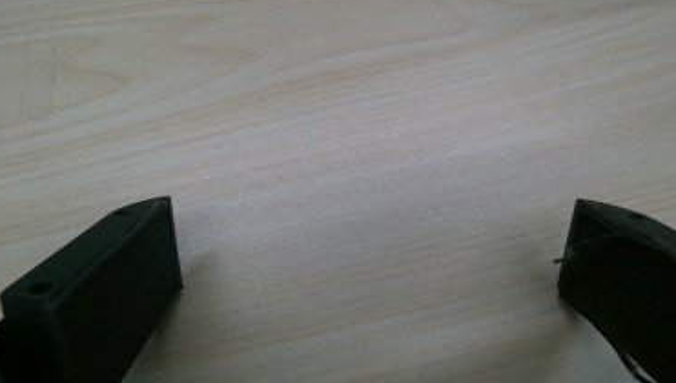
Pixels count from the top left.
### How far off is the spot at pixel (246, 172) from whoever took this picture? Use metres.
~0.113 metres

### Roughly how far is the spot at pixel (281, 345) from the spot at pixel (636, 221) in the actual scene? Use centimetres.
~7.7 centimetres

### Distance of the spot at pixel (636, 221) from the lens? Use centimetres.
~7.2 centimetres

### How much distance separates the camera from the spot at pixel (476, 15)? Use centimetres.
~14.1 centimetres

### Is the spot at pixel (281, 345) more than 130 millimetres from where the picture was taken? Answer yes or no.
no

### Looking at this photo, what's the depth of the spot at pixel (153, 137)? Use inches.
~4.7 inches

